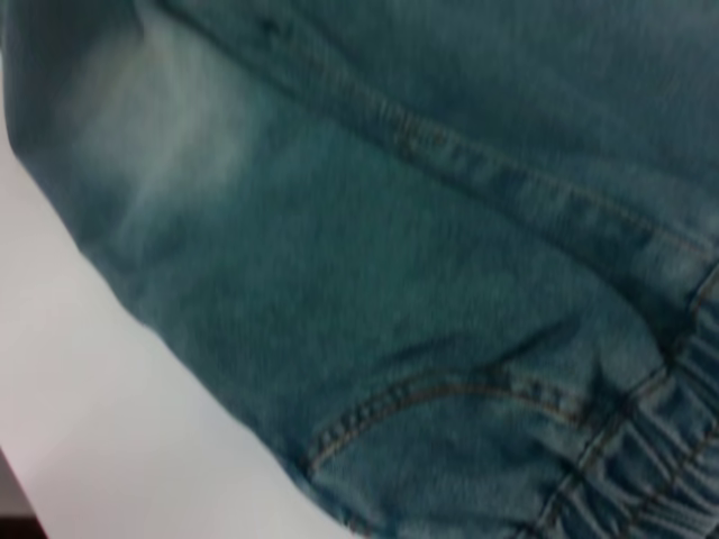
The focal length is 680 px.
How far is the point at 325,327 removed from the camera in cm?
29.6

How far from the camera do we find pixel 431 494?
0.258m

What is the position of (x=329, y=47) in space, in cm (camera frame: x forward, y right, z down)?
(35.3, -1.9, -11.6)

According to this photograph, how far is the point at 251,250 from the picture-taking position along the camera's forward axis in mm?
325

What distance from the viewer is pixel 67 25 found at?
17.26 inches

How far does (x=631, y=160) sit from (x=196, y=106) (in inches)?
8.95

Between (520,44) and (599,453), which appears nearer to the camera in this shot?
(599,453)

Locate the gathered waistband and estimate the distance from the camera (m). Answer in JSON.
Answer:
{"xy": [640, 473], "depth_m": 0.232}

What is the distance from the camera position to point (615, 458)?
0.235 meters

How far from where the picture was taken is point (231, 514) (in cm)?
29.4

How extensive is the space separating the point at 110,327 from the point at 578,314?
0.763ft

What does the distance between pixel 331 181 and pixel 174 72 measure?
13.4cm

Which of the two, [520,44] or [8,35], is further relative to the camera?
[8,35]

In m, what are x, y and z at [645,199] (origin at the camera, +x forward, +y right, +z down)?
(0.263, 0.107, -0.028)

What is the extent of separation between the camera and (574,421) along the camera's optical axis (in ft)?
0.796

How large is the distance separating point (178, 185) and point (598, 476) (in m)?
0.246

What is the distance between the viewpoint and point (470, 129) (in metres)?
0.305
